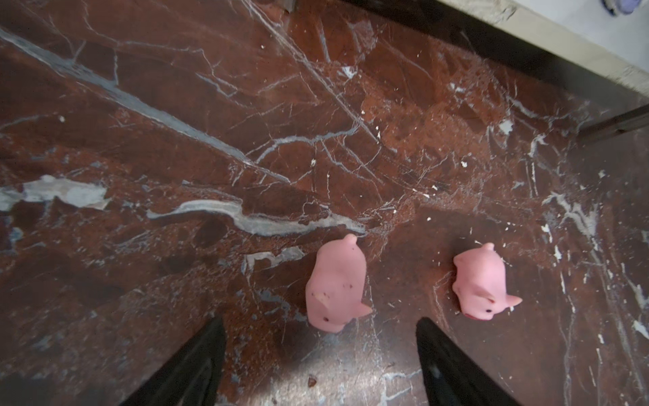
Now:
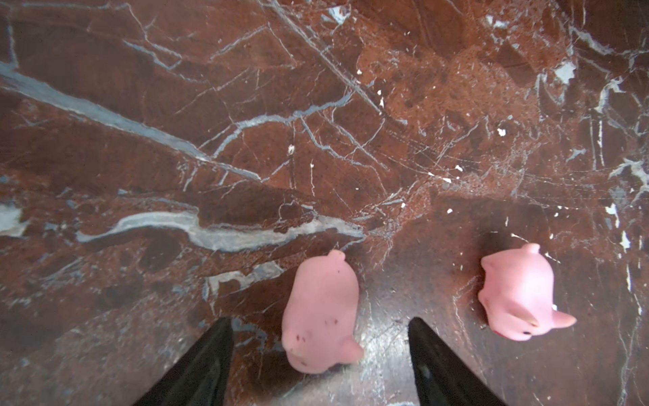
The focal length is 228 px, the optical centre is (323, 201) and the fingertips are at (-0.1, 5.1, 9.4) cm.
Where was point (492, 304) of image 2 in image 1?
[462, 290]
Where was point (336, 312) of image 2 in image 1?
[351, 279]
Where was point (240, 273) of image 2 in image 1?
[271, 254]
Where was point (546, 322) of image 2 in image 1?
[501, 300]
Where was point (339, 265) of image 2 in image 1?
[353, 245]
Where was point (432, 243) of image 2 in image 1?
[417, 243]
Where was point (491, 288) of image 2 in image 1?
[461, 278]
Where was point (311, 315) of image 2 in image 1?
[333, 279]
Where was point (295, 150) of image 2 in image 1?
[316, 163]
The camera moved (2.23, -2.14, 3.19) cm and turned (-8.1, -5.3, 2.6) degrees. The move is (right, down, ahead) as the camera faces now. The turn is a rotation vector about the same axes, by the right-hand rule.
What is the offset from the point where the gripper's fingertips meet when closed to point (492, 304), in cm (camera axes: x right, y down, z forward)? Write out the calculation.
Match in image 1: (462, 290)
Lens distortion: small
Corrected for the turn = (462, 290) rotated by (8.1, 5.3, -2.6) degrees = (489, 252)
Parallax in y = 252 − 304 = -52 px
Pixels from centre = 252 − 201 = 51 px
Depth = (focal length × move down − pixels from centre × move ahead) / parallax = (228 × (-2.14) − 51 × 3.19) / (-52) = (-487.92 − 162.69) / (-52) = -650.61 / (-52) = 12.5 cm
Right of the camera ≈ 9.3 cm
Down from the camera ≈ 5.3 cm
From the fingertips = (right, down, depth) − fingertips = (9.3, 5.3, 12.5) − (-0.1, 5.1, 9.4) = (9.4, 0.2, 3.1) cm
Between the fingers? no
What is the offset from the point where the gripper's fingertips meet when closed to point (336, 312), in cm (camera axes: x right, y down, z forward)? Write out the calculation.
Match in image 1: (351, 279)
Lens distortion: small
Corrected for the turn = (351, 279) rotated by (8.1, 5.3, -2.6) degrees = (374, 244)
Parallax in y = 244 − 312 = -68 px
Pixels from centre = 244 − 201 = 43 px
Depth = (focal length × move down − pixels from centre × move ahead) / parallax = (228 × (-2.14) − 43 × 3.19) / (-68) = (-487.92 − 137.17) / (-68) = -625.09 / (-68) = 9.2 cm
Right of the camera ≈ 0.5 cm
Down from the camera ≈ 4.2 cm
From the fingertips = (right, down, depth) − fingertips = (0.5, 4.2, 9.2) − (-0.1, 5.1, 9.4) = (0.6, -0.9, -0.2) cm
Between the fingers? yes
